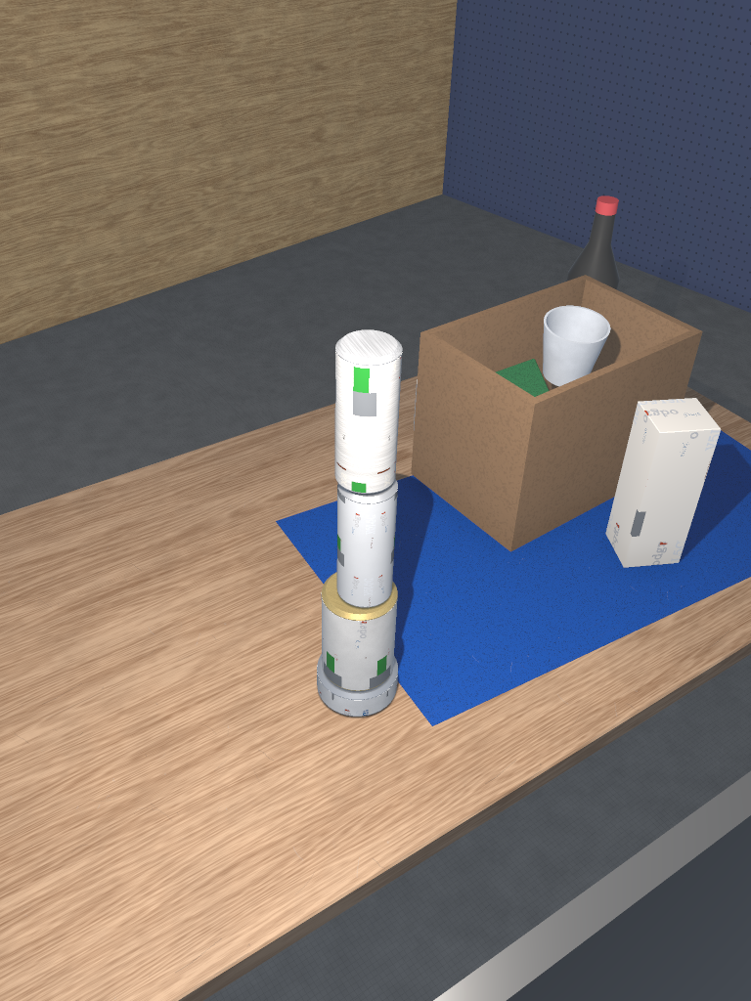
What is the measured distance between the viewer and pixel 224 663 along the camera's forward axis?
3.301 feet

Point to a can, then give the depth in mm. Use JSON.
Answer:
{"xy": [357, 639], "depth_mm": 884}

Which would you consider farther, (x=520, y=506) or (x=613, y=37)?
(x=613, y=37)

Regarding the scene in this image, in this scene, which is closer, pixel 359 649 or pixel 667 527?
pixel 359 649

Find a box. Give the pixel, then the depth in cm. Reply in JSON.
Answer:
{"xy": [661, 480], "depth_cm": 106.4}

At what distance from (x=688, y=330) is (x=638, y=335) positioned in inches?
3.26

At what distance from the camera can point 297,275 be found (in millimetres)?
3780

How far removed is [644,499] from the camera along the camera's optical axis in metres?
1.078

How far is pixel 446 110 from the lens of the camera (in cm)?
429.2

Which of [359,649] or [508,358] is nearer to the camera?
[359,649]

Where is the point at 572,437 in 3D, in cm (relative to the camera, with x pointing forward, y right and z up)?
(111.2, 23.7, 7.6)

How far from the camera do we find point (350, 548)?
0.829m

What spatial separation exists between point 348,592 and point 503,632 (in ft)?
0.863

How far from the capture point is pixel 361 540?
0.818 m

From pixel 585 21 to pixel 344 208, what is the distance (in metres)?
1.230

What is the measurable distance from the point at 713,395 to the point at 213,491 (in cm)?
236.6

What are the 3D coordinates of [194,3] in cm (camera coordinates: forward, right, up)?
(317.5, -62.4, 171.1)

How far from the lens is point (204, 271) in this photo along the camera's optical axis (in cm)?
374.7

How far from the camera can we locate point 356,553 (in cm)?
82.9
